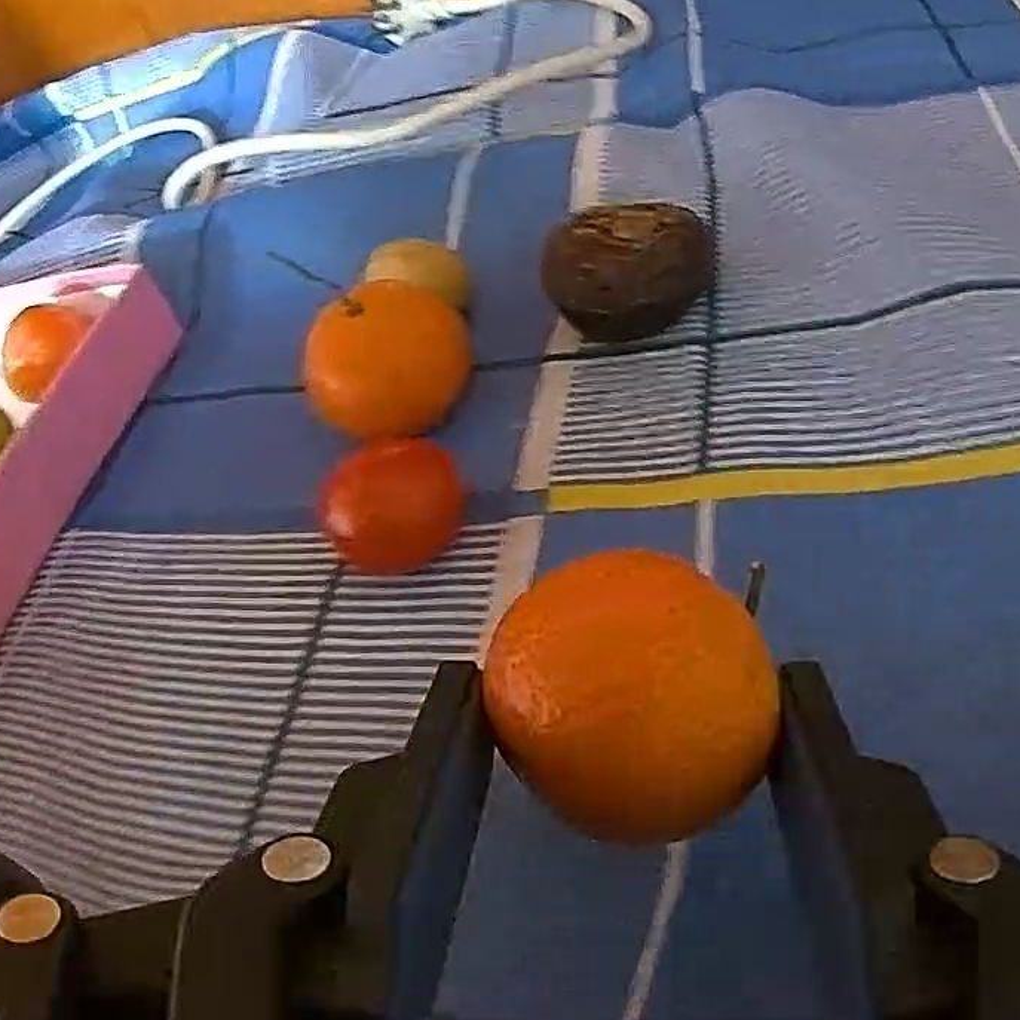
Input: To swap the red tomato at (395,505) and the dark round fruit at (625,267), which way should someone at the camera slide the red tomato at (395,505), left or right?
Output: Right
Input: If image x increased to the left instead, would the x of the dark round fruit at (625,267) minus the x of the red tomato at (395,505) be positive or negative?
Output: Negative
Input: If you index the photo as a matrix with rows counted from the top, does the red tomato at (395,505) sit in an earlier row than the dark round fruit at (625,267)?
Output: No
